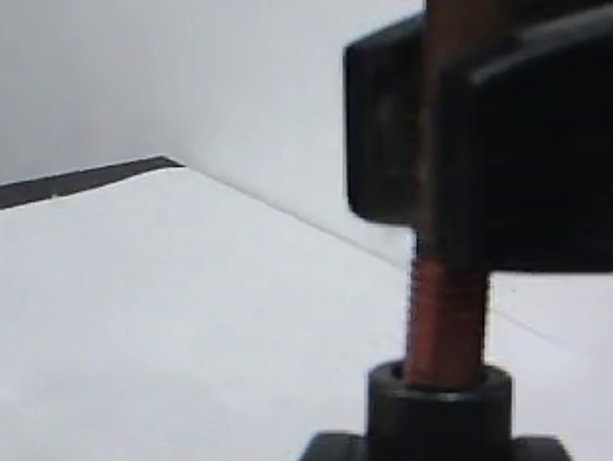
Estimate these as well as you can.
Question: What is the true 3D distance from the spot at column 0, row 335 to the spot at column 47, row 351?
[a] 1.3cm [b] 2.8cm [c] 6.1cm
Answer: [b]

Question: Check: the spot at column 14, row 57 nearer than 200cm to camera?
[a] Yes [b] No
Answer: [a]

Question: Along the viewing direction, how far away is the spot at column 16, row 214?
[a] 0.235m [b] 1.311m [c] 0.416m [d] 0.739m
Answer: [d]

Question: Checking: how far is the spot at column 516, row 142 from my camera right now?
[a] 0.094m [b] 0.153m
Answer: [a]

